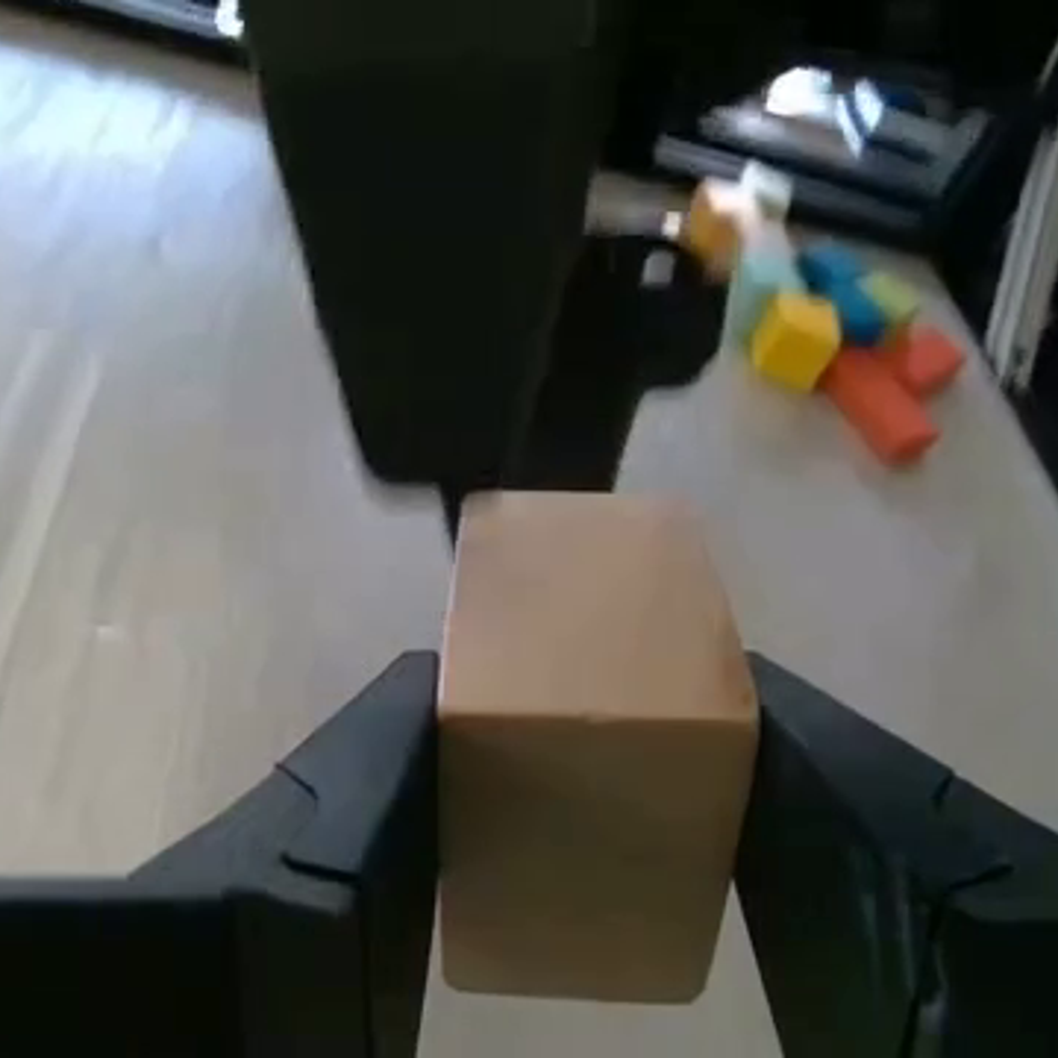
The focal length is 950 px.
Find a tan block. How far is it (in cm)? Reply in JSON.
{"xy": [589, 733], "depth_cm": 8.5}
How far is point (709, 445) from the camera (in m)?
0.405
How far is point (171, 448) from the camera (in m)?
0.322
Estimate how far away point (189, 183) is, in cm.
42.1
